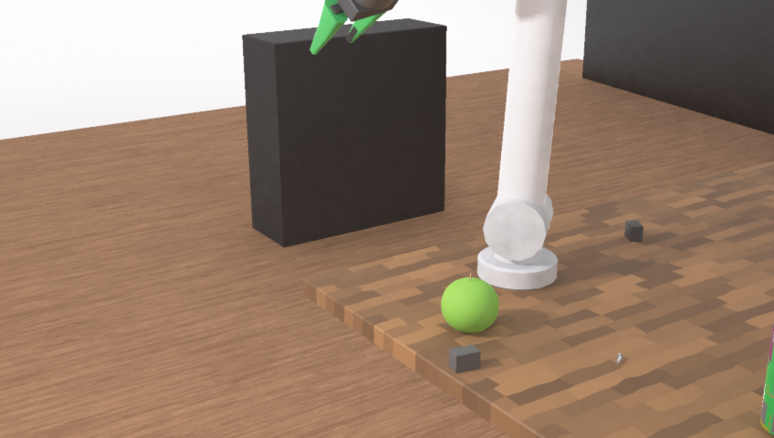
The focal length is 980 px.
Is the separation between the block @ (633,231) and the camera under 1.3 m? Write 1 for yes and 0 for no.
0

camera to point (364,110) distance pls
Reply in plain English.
Around 3.77 m.

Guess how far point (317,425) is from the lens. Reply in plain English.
It's roughly 2.53 m from the lens.

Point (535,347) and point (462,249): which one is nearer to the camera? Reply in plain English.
Point (535,347) is in front.

